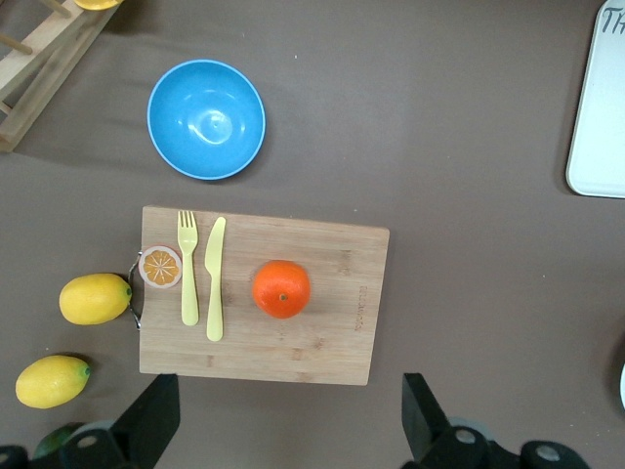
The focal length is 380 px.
**Whether the yellow knife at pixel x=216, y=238 is to the gripper's right.
[A] No
[B] Yes**
[A]

**The cutting board at pixel x=319, y=346 and the orange at pixel x=280, y=288, which one is more close to the robot fingers?
[A] the cutting board
[B] the orange**
[B]

**Given the gripper's current pointing direction, how far ahead of the fingertips is the yellow knife?
[A] 60 cm
[B] 34 cm
[C] 11 cm
[D] 20 cm**
[B]

**What vertical jog, in the gripper's own frame, puts the fingertips in line with the yellow knife?
[A] 3 cm down
[B] 3 cm up**
[B]

